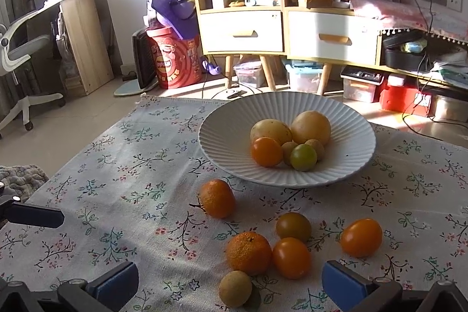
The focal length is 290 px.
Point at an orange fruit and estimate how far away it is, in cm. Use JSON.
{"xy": [248, 251], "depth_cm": 21.7}
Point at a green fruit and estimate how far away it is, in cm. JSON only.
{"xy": [303, 157], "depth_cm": 28.4}
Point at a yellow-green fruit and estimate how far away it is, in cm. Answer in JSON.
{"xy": [235, 285], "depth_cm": 20.3}
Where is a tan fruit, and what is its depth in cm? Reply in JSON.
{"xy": [309, 125], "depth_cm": 31.6}
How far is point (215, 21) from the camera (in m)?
1.056
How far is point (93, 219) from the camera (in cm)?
28.9
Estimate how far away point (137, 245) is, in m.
0.258
